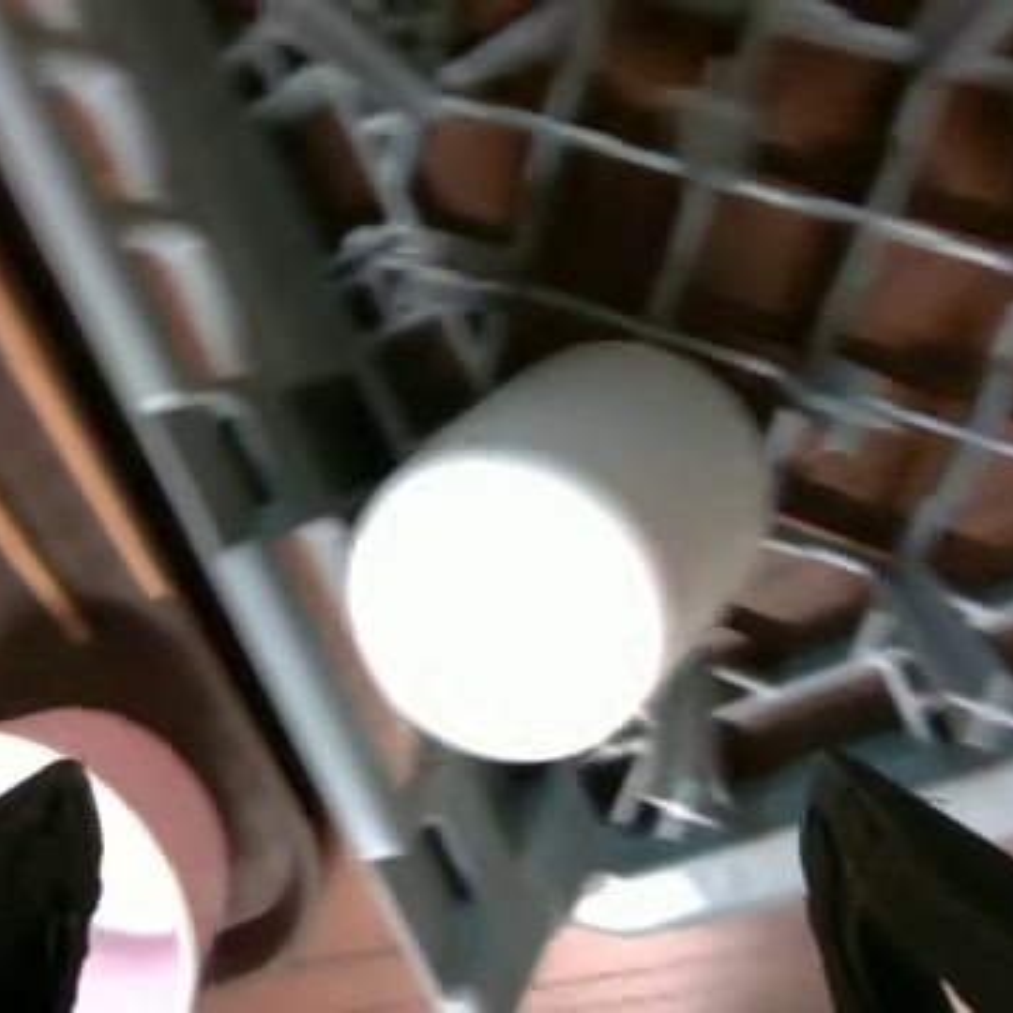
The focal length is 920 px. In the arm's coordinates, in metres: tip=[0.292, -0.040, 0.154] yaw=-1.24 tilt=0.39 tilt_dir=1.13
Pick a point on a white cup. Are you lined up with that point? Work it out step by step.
White cup: at (558, 538)
Spot straight below the gripper: (536, 660)
Offset right in the image ≈ 0.003 m
Offset up in the image ≈ 0.021 m
Image right, in the arm's axes = (cos(yaw), sin(yaw)) = (cos(-1.24), sin(-1.24)) = (0.325, -0.946)
Image up, in the arm's axes = (-sin(yaw), cos(yaw)) = (0.946, 0.325)
Move = offset right × image right + offset up × image up = 0.003 × (0.325, -0.946) + 0.021 × (0.946, 0.325) = (0.021, 0.004) m
Goal = tip + move = (0.292, -0.040) + (0.021, 0.004) = (0.313, -0.036) m
Length of the move = √(0.021² + 0.004²) = 0.021 m
Lined up (within 0.02 m)? 0.021 ≥ 0.02, so no
